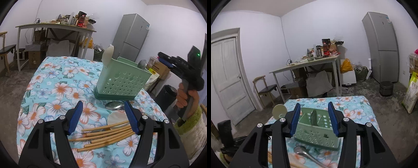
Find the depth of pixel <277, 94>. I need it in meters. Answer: Roughly 2.05 meters from the viewpoint.
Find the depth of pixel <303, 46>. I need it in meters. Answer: Roughly 2.23 meters from the viewpoint.
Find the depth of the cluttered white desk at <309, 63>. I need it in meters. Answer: Roughly 1.03 meters from the viewpoint.
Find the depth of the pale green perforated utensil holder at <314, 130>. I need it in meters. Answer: Roughly 0.17 meters from the viewpoint.
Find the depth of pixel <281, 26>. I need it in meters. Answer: Roughly 2.16 meters from the viewpoint.
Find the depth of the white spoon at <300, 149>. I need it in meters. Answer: Roughly 0.22 meters from the viewpoint.
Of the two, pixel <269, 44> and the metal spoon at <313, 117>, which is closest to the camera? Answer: The metal spoon at <313, 117>, by the look of it.
